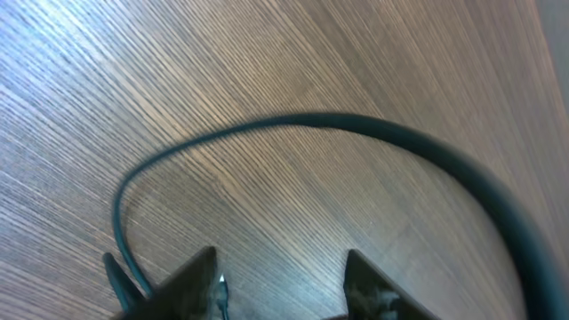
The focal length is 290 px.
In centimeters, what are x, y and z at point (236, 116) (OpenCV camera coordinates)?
(-3.1, -2.9, 18.8)

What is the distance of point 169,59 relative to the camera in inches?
6.54

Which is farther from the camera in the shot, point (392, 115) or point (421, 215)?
point (421, 215)

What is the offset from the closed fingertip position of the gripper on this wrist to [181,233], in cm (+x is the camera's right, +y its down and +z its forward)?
(-6.4, 1.2, 8.7)

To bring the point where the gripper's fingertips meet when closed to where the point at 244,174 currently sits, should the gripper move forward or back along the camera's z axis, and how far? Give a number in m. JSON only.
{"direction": "forward", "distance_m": 0.100}

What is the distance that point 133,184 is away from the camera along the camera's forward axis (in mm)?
167

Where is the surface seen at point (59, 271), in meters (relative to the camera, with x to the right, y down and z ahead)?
(-0.124, 0.061, 0.156)

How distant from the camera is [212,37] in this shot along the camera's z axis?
0.574 feet

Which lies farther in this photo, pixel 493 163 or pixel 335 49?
pixel 493 163

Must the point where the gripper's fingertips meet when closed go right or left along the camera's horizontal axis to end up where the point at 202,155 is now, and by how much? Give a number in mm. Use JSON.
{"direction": "left", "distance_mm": 51}

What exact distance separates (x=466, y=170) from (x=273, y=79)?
0.771ft

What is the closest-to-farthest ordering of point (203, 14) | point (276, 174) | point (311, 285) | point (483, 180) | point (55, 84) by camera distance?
point (55, 84) → point (203, 14) → point (276, 174) → point (311, 285) → point (483, 180)

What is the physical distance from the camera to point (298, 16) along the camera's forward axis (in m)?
0.20

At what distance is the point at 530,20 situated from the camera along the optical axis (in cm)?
31.6

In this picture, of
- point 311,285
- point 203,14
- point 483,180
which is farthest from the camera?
point 483,180

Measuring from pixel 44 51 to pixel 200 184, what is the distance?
0.10 m

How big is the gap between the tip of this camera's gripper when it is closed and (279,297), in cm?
14.4

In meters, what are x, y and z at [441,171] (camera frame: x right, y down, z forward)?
(0.155, 0.010, 0.284)

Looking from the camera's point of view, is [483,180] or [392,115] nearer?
[392,115]

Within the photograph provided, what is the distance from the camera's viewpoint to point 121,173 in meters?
0.16

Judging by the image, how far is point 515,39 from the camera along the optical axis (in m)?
0.31

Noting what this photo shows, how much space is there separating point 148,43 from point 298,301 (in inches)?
8.26

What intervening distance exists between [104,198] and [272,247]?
114mm

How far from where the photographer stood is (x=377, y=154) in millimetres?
245

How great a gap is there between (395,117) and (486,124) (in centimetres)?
13.5

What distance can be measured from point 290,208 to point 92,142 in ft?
0.43

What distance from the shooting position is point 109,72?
154 millimetres
